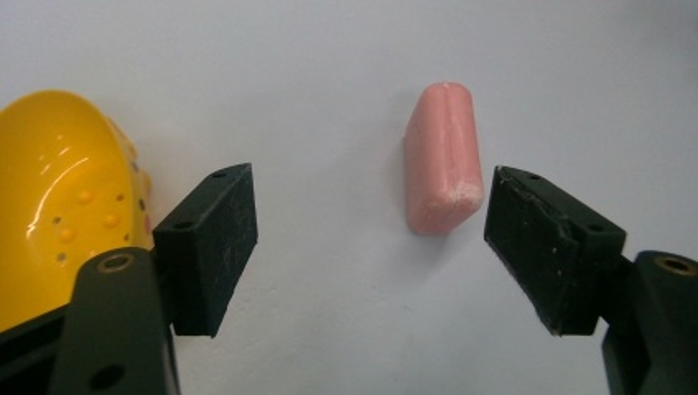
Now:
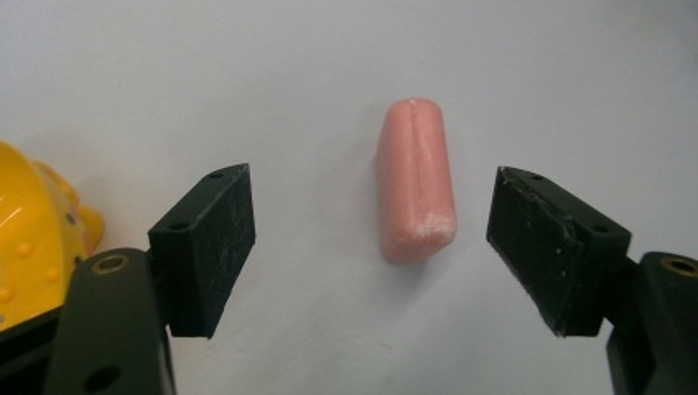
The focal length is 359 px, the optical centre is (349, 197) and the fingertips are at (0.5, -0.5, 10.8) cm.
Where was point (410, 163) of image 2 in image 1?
[443, 137]
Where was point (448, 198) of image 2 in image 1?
[476, 169]
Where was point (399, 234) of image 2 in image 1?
[431, 199]
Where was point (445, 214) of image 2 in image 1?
[473, 183]
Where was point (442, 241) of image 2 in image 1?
[470, 206]
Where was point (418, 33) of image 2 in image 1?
[445, 31]
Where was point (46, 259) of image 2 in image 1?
[105, 206]
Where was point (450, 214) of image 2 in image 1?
[478, 184]
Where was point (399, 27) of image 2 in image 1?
[427, 24]
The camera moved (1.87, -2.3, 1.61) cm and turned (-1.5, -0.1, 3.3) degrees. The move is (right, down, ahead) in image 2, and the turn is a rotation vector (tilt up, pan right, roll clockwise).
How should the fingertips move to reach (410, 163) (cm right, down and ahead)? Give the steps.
Same point in image 1: (443, 137)
Lens distortion: small
With the camera's turn undone = (443, 137) rotated by (1.5, 0.1, -3.3) degrees = (440, 122)
Parallax in y = 122 - 163 = -41 px
Pixels from centre = 122 - 197 = -75 px
Depth = (focal length * move down - pixels from centre * move ahead) / parallax = (359 * (-2.3) - (-75) * 1.61) / (-41) = (-825.7 - (-120.75)) / (-41) = -704.95 / (-41) = 17.2 cm
Right of the camera = (x - centre x) * depth / focal length = (410 - 349) * 17.2 / 359 = 2.9 cm
Down from the camera = (y - centre y) * depth / focal length = (163 - 197) * 17.2 / 359 = -1.6 cm
Offset = (right, down, depth) - fingertips = (2.9, -1.6, 17.2) - (0.5, -0.5, 10.8) = (2.4, -1.1, 6.4) cm
Would the fingertips close on that exact spot? no
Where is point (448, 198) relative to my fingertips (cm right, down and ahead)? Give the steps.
Same point in image 1: (476, 169)
Lens distortion: small
With the camera's turn undone = (476, 169) rotated by (1.5, 0.1, -3.3) degrees = (475, 152)
Parallax in y = 152 - 198 = -46 px
Pixels from centre = 152 - 197 = -45 px
Depth = (focal length * move down - pixels from centre * move ahead) / parallax = (359 * (-2.3) - (-45) * 1.61) / (-46) = (-825.7 - (-72.45)) / (-46) = -753.25 / (-46) = 16.4 cm
Right of the camera = (x - centre x) * depth / focal length = (448 - 349) * 16.4 / 359 = 4.5 cm
Down from the camera = (y - centre y) * depth / focal length = (198 - 197) * 16.4 / 359 = 0.0 cm
Offset = (right, down, depth) - fingertips = (4.5, 0.0, 16.4) - (0.5, -0.5, 10.8) = (4.0, 0.5, 5.6) cm
Would the fingertips close on that exact spot? no
